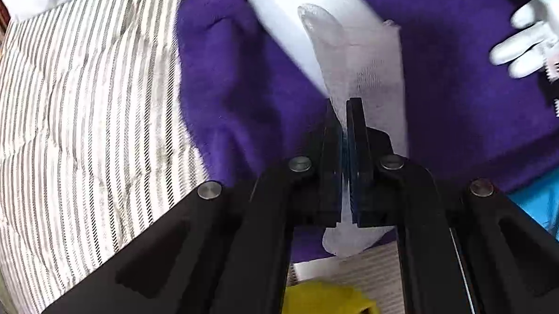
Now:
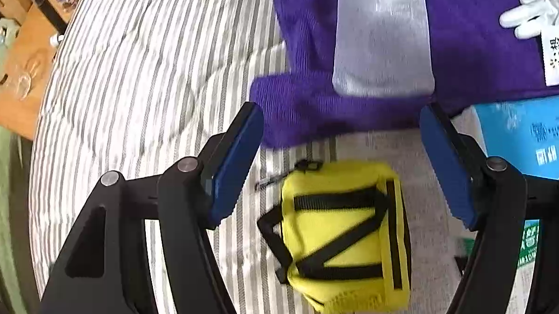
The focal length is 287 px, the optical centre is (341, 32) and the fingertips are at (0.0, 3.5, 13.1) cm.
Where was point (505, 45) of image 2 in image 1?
[497, 89]
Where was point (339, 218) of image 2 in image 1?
out of view
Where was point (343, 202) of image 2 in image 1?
out of view
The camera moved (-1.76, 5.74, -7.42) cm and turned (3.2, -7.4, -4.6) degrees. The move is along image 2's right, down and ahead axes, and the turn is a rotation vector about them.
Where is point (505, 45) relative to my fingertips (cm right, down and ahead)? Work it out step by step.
Same point in image 1: (497, 89)
Lens distortion: too large to triangulate
Estimated depth ≈ 26.2 cm
Right of the camera ≈ 16.9 cm
Down from the camera ≈ 1.3 cm
Offset = (right, down, depth) - fingertips = (16.9, 1.3, 26.2) - (0.0, 3.5, 13.1) = (16.9, -2.2, 13.1) cm
Would closing now pinch that exact spot? no
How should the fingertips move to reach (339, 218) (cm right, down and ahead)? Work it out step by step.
Same point in image 1: out of view, so can't triangulate
Estimated depth ≈ 15.0 cm
Right of the camera ≈ -0.1 cm
Down from the camera ≈ 11.4 cm
Offset = (right, down, depth) - fingertips = (-0.1, 11.4, 15.0) - (0.0, 3.5, 13.1) = (-0.1, 7.9, 1.9) cm
Would closing now pinch that exact spot? no
